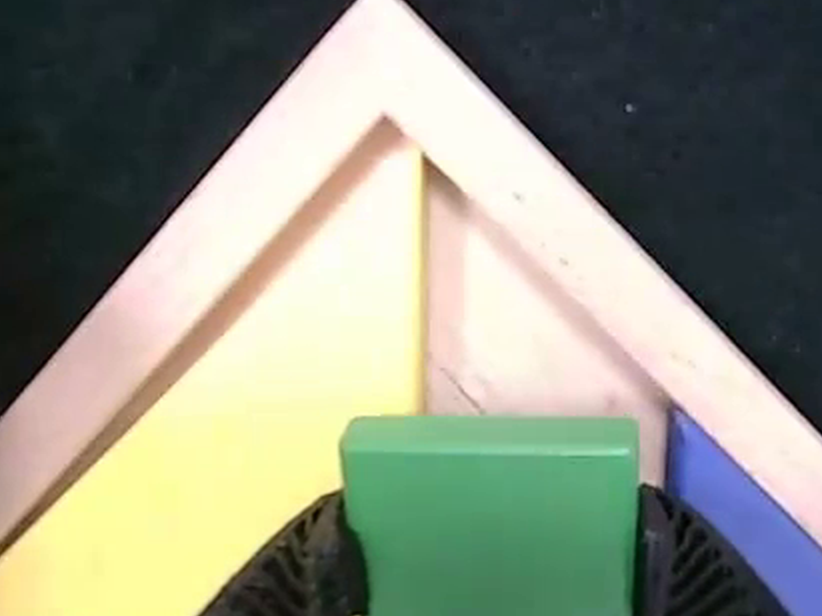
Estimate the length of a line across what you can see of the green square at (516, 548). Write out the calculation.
Actual size ≈ 3.5 cm
Edges: (363, 546), (635, 550)
Size in the image = √((635 − 363)² + (550 − 546)²) = 272 px
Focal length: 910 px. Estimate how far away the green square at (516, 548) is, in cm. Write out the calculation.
Depth = focal length × actual size / size in the image = 910 × 3.5 / 272 = 11.7 cm
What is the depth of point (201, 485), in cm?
13.0
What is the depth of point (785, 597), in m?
0.131
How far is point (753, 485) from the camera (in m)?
0.125
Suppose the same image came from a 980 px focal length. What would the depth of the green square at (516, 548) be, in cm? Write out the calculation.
Depth = focal length × actual size / size in the image = 980 × 3.5 / 272 = 12.6 cm
